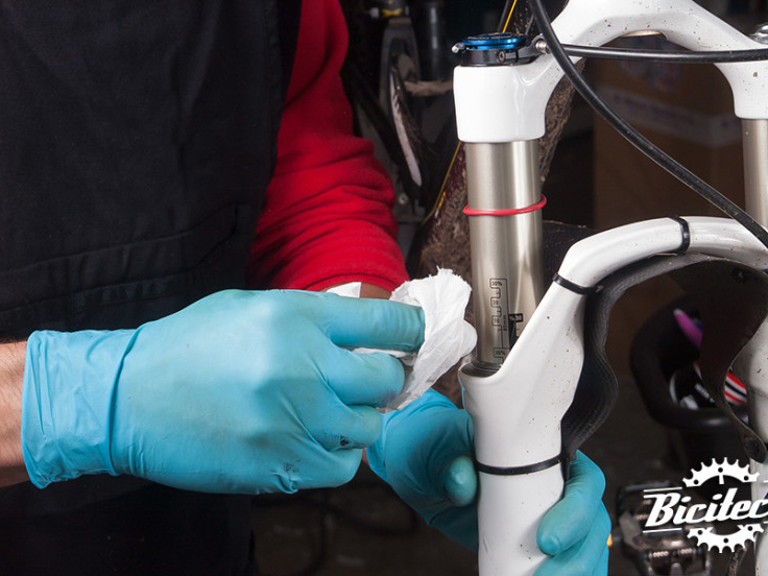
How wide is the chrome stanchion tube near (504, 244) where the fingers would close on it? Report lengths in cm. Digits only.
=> 2.9
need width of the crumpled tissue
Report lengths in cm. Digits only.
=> 5.4
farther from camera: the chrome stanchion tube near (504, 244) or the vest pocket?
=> vest pocket
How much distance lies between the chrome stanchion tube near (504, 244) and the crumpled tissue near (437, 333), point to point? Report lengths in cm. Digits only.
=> 5.1
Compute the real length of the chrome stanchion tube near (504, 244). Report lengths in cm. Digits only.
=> 9.6
